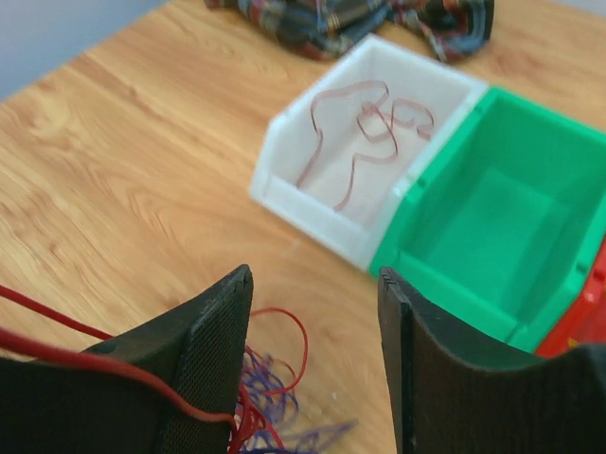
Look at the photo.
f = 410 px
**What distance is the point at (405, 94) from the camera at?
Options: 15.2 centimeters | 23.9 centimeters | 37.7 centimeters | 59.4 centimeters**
37.7 centimeters

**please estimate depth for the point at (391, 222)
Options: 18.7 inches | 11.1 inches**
11.1 inches

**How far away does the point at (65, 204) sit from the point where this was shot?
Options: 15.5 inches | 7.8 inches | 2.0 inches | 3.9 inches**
15.5 inches

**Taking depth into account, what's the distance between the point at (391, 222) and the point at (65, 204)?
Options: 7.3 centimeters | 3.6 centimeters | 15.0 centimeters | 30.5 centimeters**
30.5 centimeters

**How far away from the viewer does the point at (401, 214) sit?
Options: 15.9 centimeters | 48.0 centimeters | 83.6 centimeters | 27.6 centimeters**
27.6 centimeters

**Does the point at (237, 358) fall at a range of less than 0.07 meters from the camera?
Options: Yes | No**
No

